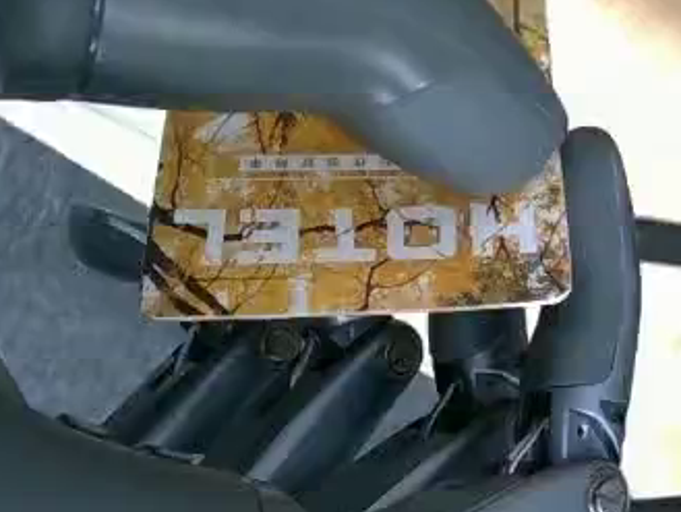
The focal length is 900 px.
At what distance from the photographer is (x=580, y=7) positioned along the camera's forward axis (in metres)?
0.256

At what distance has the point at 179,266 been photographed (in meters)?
0.130

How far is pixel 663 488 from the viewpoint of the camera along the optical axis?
1.289ft

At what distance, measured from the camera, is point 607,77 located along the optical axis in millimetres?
270

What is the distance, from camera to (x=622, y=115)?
277mm

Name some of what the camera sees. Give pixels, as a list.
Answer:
- card [305, 193]
